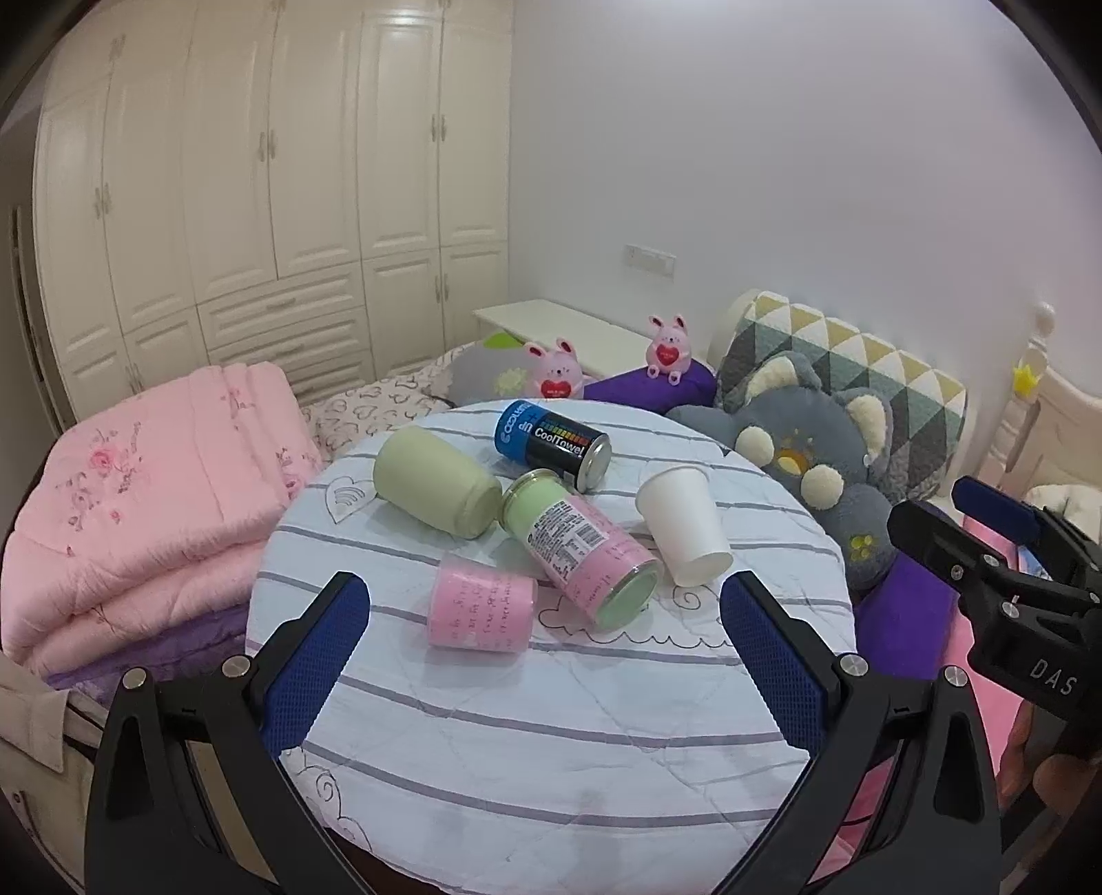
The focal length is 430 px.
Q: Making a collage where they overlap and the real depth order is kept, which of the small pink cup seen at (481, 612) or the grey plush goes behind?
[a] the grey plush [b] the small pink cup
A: a
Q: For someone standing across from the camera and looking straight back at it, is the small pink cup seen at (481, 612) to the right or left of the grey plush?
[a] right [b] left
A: a
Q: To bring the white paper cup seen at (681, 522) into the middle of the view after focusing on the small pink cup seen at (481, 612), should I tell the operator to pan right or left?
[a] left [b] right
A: b
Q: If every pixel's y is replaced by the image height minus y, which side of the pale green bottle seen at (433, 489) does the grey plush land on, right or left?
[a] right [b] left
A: a
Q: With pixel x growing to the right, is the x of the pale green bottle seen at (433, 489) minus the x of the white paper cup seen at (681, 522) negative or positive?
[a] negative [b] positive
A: a
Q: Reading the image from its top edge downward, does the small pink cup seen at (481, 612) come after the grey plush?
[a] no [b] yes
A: b
